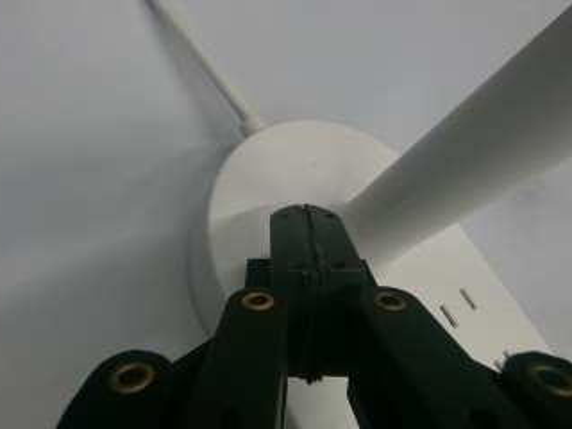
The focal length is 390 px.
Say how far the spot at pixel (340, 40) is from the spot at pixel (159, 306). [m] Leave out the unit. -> 0.188
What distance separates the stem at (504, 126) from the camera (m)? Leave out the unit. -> 0.075
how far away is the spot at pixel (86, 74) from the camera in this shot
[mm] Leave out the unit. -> 152
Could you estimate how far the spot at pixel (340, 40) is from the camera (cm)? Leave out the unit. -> 23.3
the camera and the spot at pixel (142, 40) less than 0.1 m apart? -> nope
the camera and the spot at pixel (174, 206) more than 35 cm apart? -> nope
